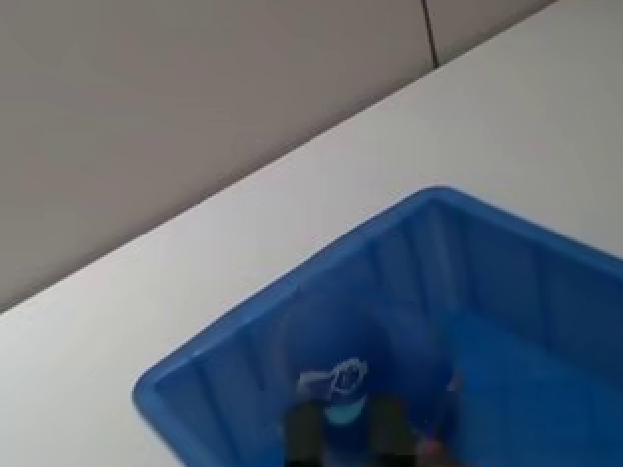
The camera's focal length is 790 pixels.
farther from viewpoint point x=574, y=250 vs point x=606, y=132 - Point x=606, y=132
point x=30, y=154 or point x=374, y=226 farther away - Point x=30, y=154
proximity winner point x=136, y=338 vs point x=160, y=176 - Point x=136, y=338
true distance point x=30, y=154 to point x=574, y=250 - 336 mm
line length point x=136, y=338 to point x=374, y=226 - 167 mm
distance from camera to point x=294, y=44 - 580 mm
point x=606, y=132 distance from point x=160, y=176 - 302 mm
